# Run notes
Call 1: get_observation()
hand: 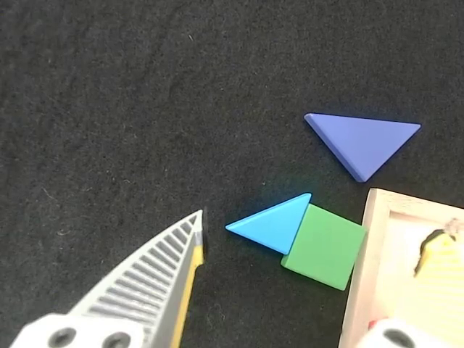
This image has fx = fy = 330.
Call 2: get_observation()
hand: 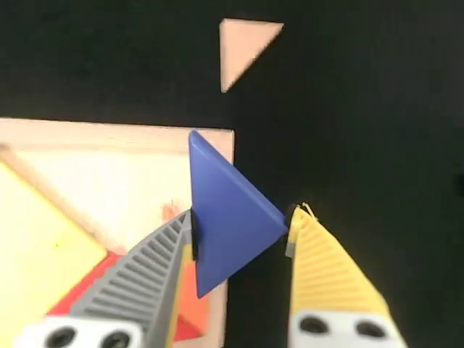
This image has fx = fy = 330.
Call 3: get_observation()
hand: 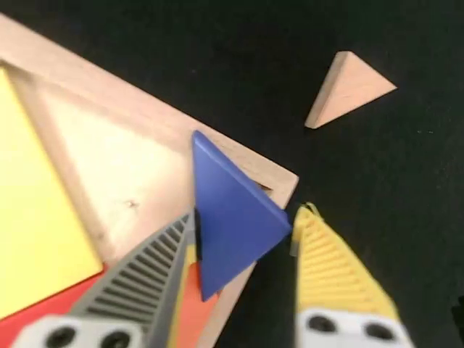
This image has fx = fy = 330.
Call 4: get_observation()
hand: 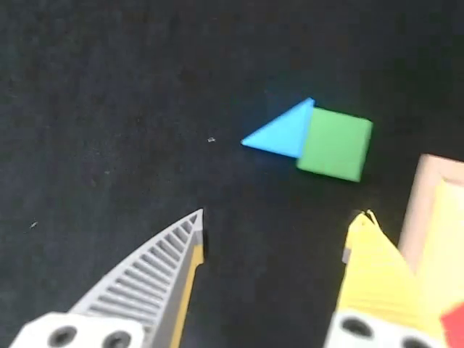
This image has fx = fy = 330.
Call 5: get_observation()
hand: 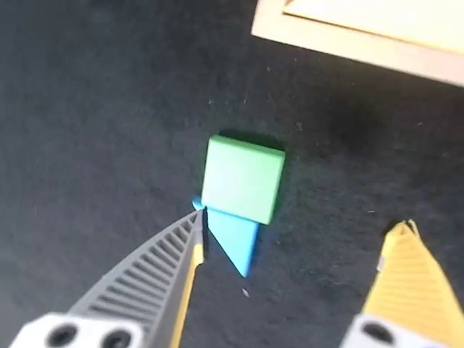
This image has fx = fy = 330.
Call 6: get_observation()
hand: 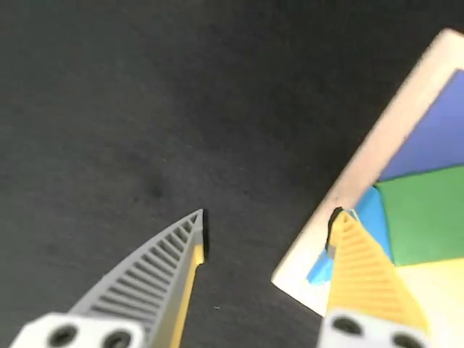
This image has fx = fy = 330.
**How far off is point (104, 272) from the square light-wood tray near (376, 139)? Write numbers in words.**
Fifteen centimetres.

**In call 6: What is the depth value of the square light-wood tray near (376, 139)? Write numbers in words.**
Thirteen centimetres.

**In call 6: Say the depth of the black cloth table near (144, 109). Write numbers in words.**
Fifteen centimetres.

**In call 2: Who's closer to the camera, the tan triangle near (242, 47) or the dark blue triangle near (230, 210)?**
The dark blue triangle.

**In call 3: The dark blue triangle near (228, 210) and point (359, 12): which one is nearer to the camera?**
The dark blue triangle near (228, 210).

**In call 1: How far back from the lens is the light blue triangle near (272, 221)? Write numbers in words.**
Sixteen centimetres.

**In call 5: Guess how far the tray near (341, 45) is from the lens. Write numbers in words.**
Thirteen centimetres.

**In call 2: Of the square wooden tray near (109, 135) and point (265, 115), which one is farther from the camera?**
Point (265, 115).

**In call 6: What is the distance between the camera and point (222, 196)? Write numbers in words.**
Fifteen centimetres.

